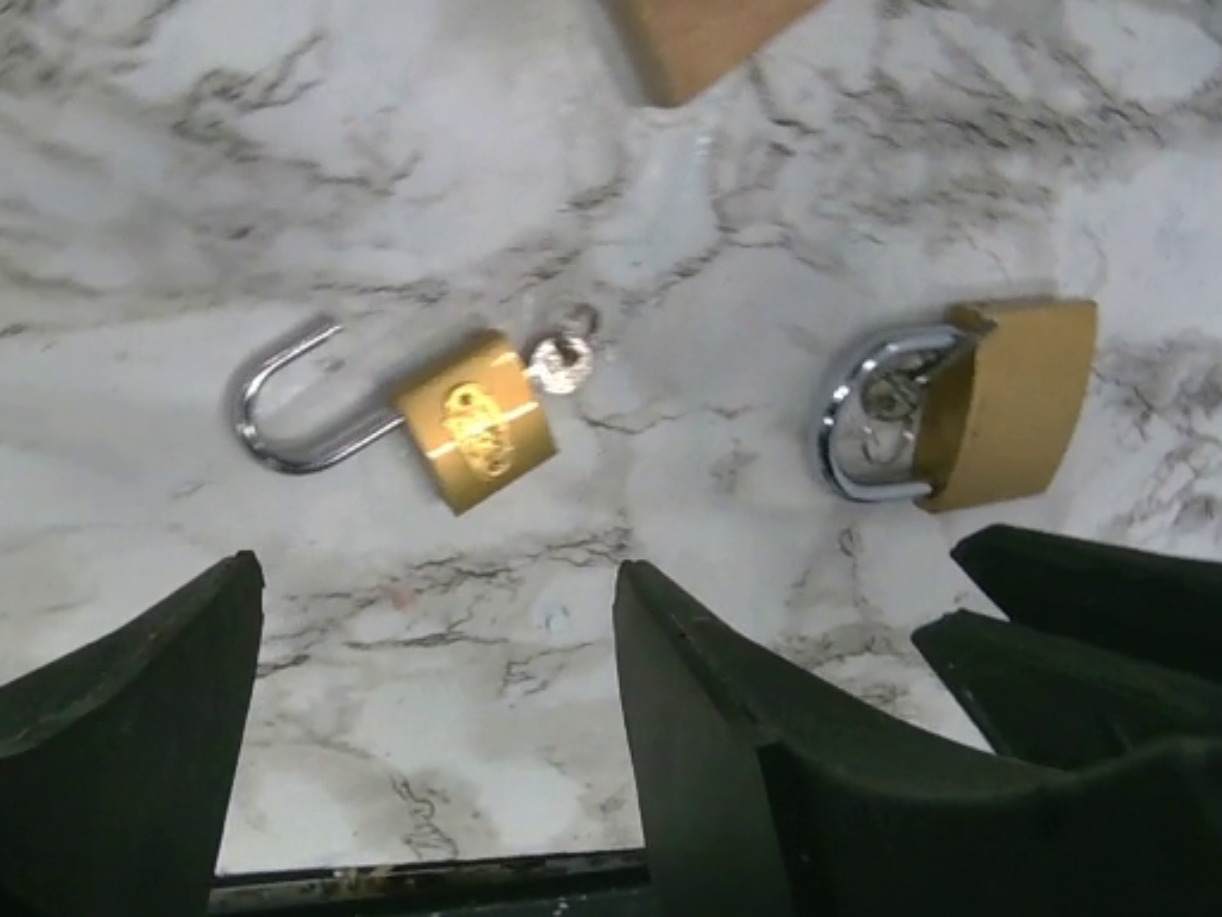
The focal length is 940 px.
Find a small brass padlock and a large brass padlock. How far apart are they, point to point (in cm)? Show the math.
Small brass padlock: pixel (475, 415), depth: about 22.1 cm
Large brass padlock: pixel (982, 391), depth: about 27.7 cm
Difference in the image plane: about 15.2 cm
Depth difference = 27.7 - 22.1 = 5.6 cm
Distance = sqrt(difference in the image plane^2 + depth difference^2) = sqrt(15.2^2 + 5.6^2) = 16.2 cm
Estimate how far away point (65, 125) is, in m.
0.178
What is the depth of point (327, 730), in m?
0.254
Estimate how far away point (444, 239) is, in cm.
21.5
